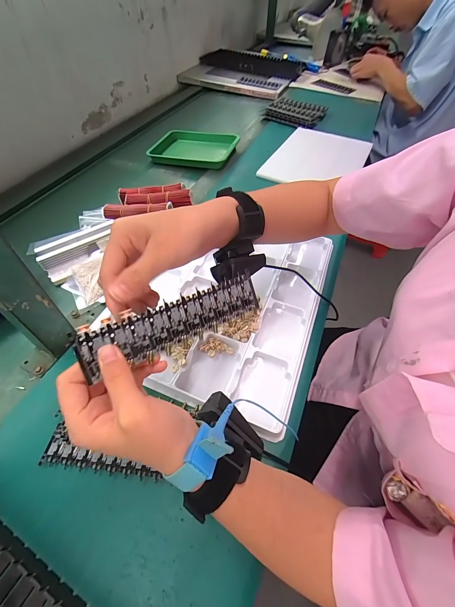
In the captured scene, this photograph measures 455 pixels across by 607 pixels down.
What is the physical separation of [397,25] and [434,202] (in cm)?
121.3

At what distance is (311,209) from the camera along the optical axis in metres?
0.324

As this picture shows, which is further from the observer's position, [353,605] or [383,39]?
[383,39]

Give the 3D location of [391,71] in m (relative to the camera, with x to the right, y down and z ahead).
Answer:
(0.607, -0.859, 1.000)

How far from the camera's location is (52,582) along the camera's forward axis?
22.5 centimetres

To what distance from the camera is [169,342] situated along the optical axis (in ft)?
0.740

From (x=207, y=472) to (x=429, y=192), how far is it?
0.966ft

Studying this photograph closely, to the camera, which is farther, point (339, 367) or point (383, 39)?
point (383, 39)

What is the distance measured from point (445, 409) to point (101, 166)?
0.803 metres

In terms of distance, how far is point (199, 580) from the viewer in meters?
0.232

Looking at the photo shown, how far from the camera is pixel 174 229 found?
217 mm

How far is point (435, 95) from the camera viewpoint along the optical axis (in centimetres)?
92.1

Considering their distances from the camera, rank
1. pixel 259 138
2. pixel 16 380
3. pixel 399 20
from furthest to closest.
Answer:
pixel 399 20 → pixel 259 138 → pixel 16 380

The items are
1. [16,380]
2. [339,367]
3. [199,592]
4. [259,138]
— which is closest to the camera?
[199,592]

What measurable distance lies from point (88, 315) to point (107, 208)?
0.808 feet

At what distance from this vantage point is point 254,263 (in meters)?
0.312

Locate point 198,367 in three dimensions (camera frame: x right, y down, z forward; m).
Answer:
(-0.038, 0.083, 0.347)

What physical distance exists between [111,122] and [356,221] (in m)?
0.922

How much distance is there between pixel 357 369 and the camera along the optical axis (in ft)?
1.423

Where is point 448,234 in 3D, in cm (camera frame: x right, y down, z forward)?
(18.8, -5.9, 23.0)

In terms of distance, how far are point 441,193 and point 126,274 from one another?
0.272 m

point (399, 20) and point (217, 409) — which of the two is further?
point (399, 20)

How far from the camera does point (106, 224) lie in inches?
19.52
